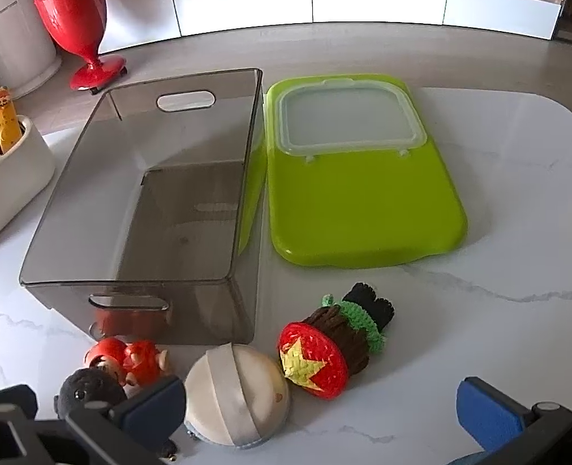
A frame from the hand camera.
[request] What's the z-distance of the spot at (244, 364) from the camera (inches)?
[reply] 14.7
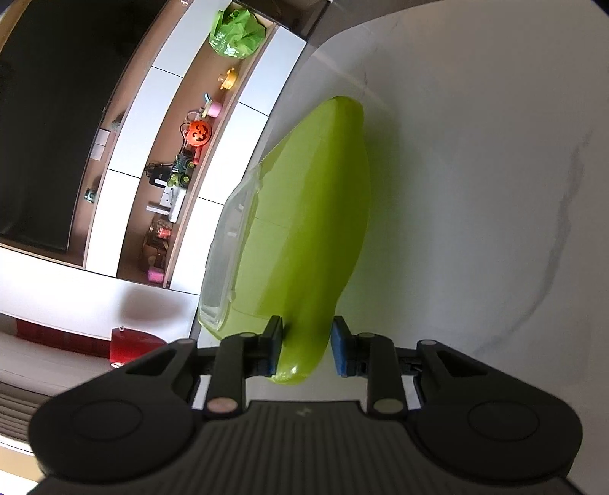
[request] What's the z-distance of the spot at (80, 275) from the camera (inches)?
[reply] 47.3
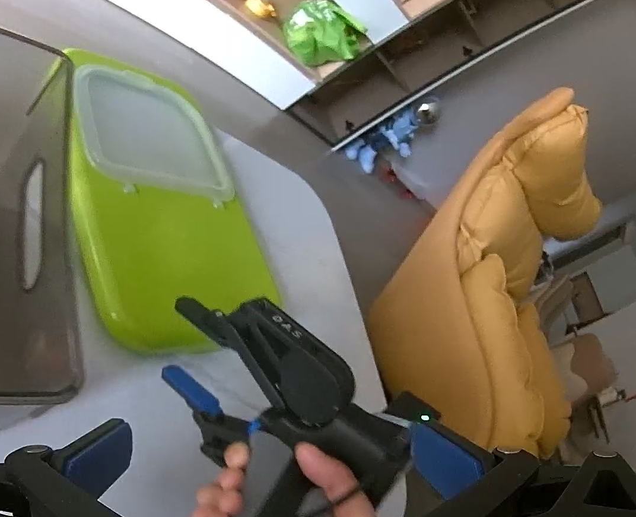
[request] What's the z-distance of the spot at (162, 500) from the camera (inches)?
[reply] 11.7
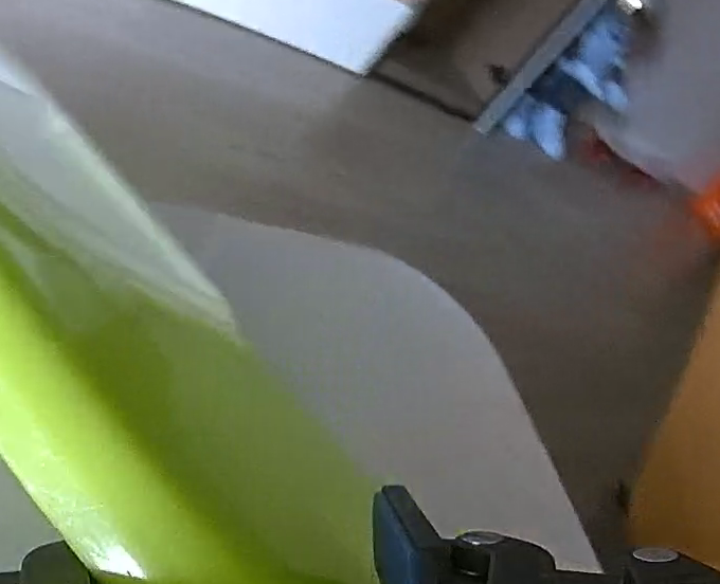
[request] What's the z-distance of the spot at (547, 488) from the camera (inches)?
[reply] 18.3
